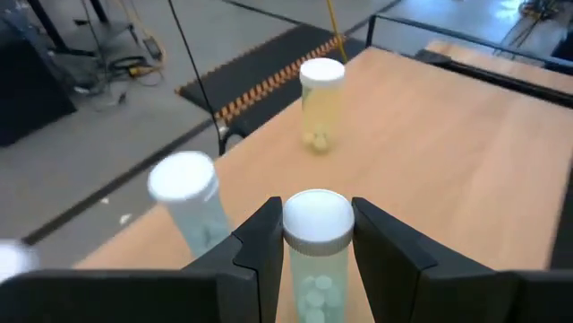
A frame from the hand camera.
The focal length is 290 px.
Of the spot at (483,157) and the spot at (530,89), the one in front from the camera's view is the spot at (483,157).
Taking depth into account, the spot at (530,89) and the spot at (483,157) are 0.42 meters apart.
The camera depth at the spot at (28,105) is 1.60 meters.
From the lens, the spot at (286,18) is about 2.73 meters away.
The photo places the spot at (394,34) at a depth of 2.52 meters.
